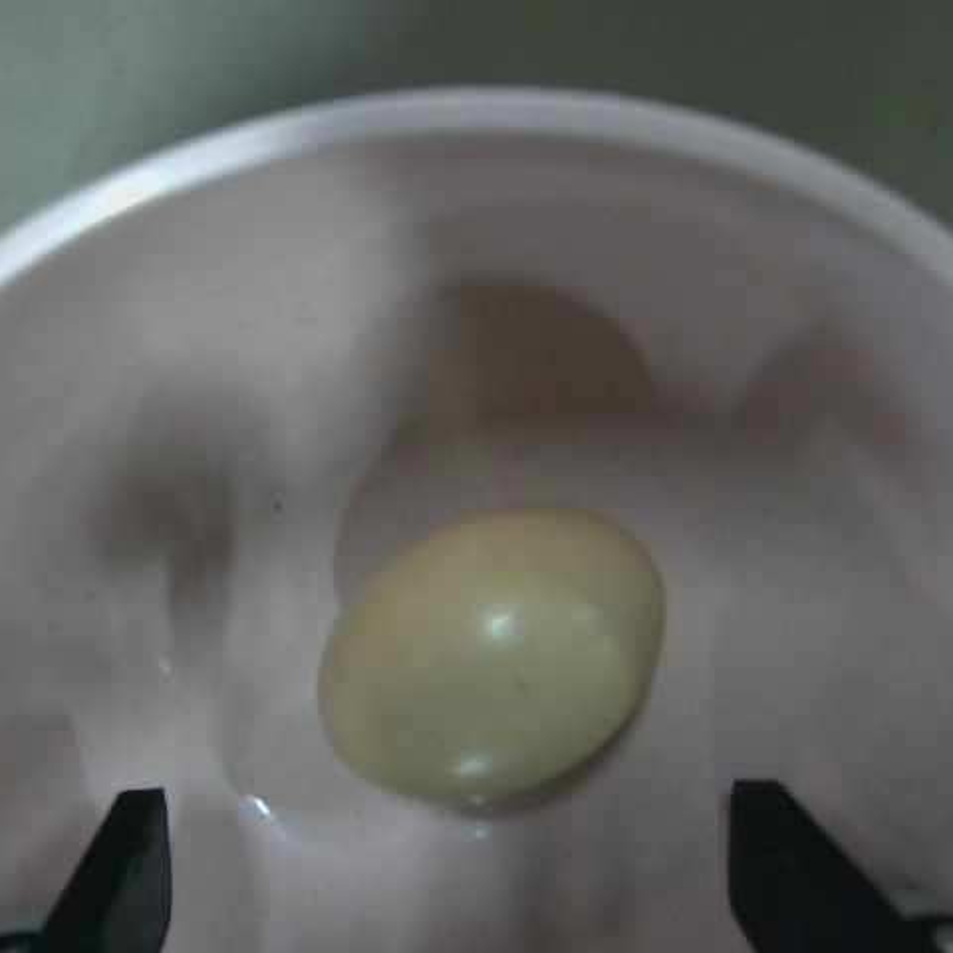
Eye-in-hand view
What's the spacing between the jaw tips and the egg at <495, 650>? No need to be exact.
about 4cm
